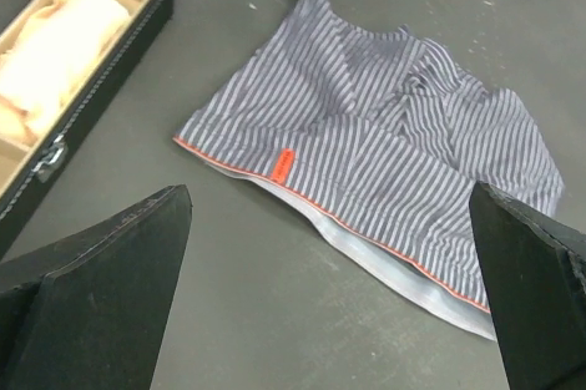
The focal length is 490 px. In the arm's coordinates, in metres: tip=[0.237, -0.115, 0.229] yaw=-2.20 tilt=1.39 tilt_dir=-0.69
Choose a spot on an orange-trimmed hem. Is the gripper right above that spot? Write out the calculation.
Orange-trimmed hem: at (177, 140)
Spot straight below the gripper: (240, 310)
Gap right in the picture: about -0.059 m
Gap up in the picture: about 0.118 m
Picture right, in the arm's axes = (cos(yaw), sin(yaw)) = (cos(-2.20), sin(-2.20)) = (-0.589, -0.808)
Picture up, in the arm's axes = (-sin(yaw), cos(yaw)) = (0.808, -0.589)
Move = gap right * picture right + gap up * picture up = -0.059 * (-0.589, -0.808) + 0.118 * (0.808, -0.589) = (0.130, -0.022) m
Target = tip + move = (0.237, -0.115) + (0.130, -0.022) = (0.367, -0.137) m
Length of the move = sqrt(0.130^2 + (-0.022)^2) = 0.132 m
Lined up (within 0.02 m)? 0.132 >= 0.02, so no
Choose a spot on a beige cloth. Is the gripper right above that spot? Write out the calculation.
Beige cloth: at (64, 36)
Spot straight below the gripper: (240, 310)
Gap right in the picture: about -0.139 m
Gap up in the picture: about 0.156 m
Picture right, in the arm's axes = (cos(yaw), sin(yaw)) = (cos(-2.20), sin(-2.20)) = (-0.589, -0.808)
Picture up, in the arm's axes = (-sin(yaw), cos(yaw)) = (0.808, -0.589)
Move = gap right * picture right + gap up * picture up = -0.139 * (-0.589, -0.808) + 0.156 * (0.808, -0.589) = (0.208, 0.020) m
Target = tip + move = (0.237, -0.115) + (0.208, 0.020) = (0.445, -0.095) m
Length of the move = sqrt(0.208^2 + 0.020^2) = 0.209 m
Lined up (within 0.02 m)? 0.209 >= 0.02, so no
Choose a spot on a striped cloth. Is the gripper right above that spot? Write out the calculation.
Striped cloth: at (360, 126)
Spot straight below the gripper: (240, 310)
Gap right in the picture: about 0.084 m
Gap up in the picture: about 0.146 m
Picture right, in the arm's axes = (cos(yaw), sin(yaw)) = (cos(-2.20), sin(-2.20)) = (-0.589, -0.808)
Picture up, in the arm's axes = (-sin(yaw), cos(yaw)) = (0.808, -0.589)
Move = gap right * picture right + gap up * picture up = 0.084 * (-0.589, -0.808) + 0.146 * (0.808, -0.589) = (0.068, -0.154) m
Target = tip + move = (0.237, -0.115) + (0.068, -0.154) = (0.305, -0.269) m
Length of the move = sqrt(0.068^2 + (-0.154)^2) = 0.168 m
Lined up (within 0.02 m)? 0.168 >= 0.02, so no
